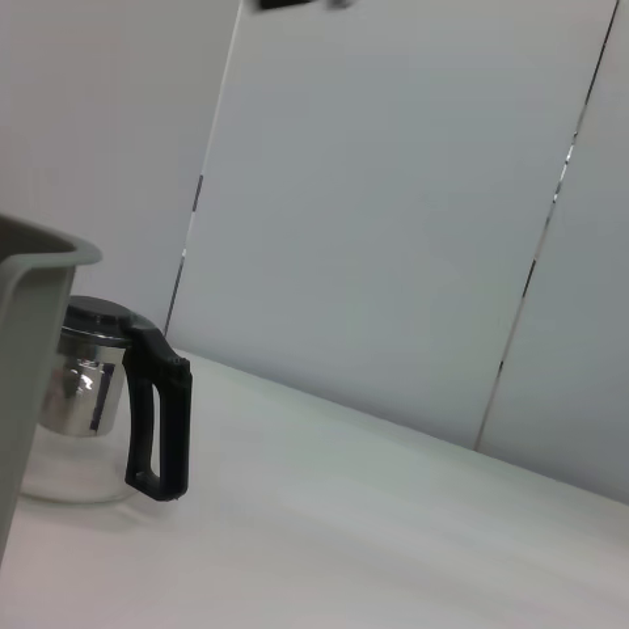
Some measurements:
What would a ruler say the black handle at [152, 363] is, lengthwise in cm?
10.8 centimeters

